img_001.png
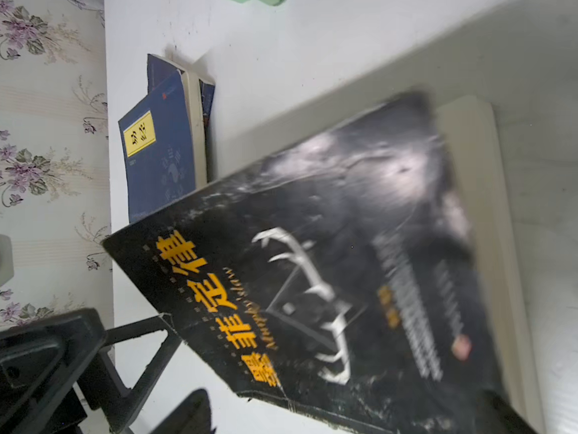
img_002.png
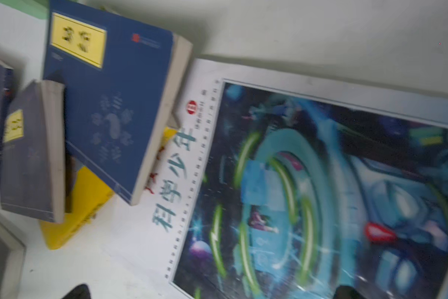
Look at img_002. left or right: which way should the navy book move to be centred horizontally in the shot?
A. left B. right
B.
